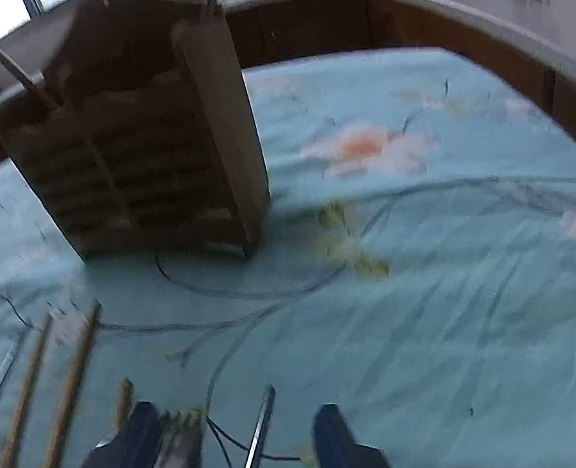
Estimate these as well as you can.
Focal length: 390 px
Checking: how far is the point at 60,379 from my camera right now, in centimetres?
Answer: 17.6 centimetres.
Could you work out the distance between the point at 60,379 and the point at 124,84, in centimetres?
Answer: 17.5 centimetres.
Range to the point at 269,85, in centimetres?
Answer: 43.2 centimetres.
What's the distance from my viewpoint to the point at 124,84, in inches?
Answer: 8.3 inches.
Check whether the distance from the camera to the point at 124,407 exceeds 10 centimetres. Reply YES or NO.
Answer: YES.
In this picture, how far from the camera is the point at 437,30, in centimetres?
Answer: 65.9 centimetres.
